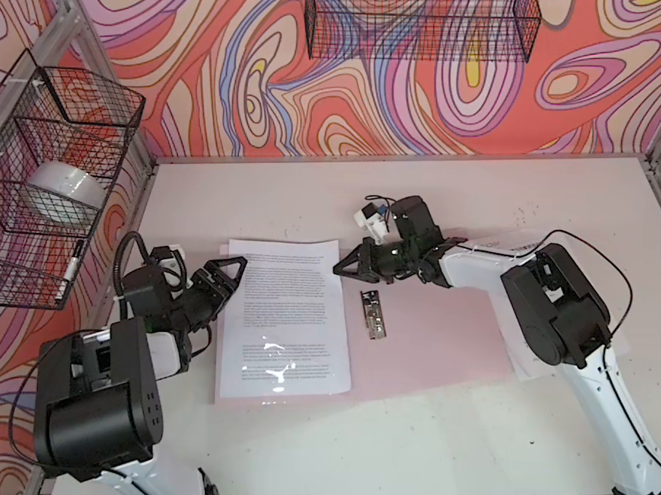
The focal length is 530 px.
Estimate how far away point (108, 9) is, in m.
0.988
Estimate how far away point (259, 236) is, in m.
1.077
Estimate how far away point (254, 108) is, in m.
1.177
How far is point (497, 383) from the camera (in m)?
0.893
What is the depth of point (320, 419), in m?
0.866
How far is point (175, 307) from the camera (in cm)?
81.2
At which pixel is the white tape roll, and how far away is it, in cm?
(66, 192), 74.7 cm
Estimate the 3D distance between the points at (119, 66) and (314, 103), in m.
0.394
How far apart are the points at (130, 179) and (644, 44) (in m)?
1.140
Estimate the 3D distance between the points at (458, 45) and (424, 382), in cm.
65.0
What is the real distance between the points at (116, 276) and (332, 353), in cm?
36.7
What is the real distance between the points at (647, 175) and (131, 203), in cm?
118.3
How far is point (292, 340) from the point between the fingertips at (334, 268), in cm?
16.3
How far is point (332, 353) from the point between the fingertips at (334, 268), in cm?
17.0
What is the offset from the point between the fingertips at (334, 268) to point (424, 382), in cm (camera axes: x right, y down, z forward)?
16.2, 18.0, -11.3
